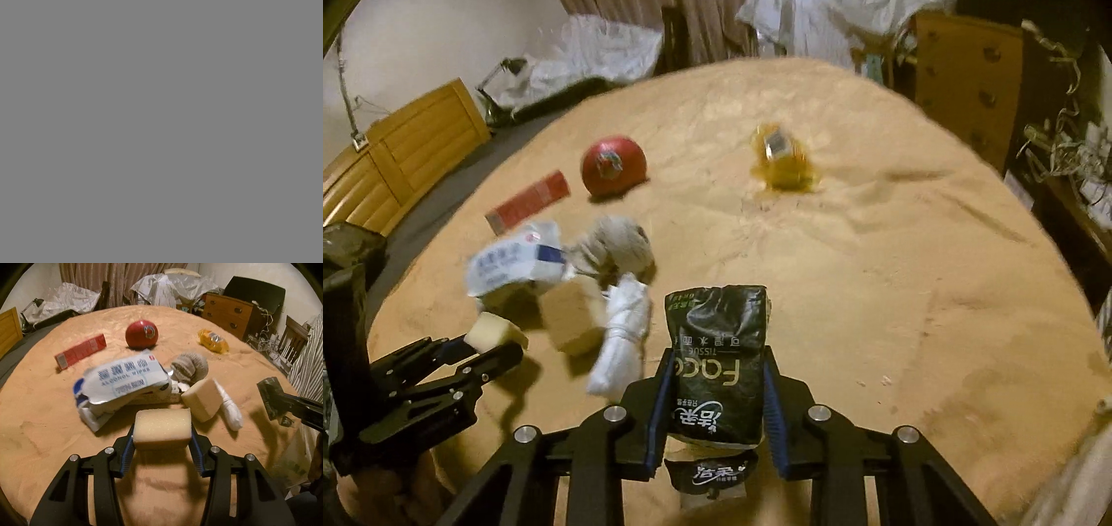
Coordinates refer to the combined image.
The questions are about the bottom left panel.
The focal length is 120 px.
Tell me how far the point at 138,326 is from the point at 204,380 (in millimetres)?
183

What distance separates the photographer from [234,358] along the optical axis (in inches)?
11.46

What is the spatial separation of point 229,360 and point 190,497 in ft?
1.020

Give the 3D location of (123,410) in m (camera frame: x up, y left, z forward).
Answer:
(-0.019, 0.052, 0.157)

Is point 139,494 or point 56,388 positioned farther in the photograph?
point 56,388

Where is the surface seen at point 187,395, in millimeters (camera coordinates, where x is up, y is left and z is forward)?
(2, -29, 141)

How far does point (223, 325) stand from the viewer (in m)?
1.121

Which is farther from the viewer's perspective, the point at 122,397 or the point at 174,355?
the point at 174,355

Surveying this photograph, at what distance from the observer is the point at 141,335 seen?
0.762ft

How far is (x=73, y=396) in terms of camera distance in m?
0.156

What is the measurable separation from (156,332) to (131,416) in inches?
7.86

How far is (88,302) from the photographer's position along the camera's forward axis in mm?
1160

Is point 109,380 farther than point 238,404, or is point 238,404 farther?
point 238,404

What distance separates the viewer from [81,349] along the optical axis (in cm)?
21.2

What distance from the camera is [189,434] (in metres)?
0.096

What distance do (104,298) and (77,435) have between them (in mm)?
2192

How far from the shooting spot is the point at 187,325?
19.06 inches
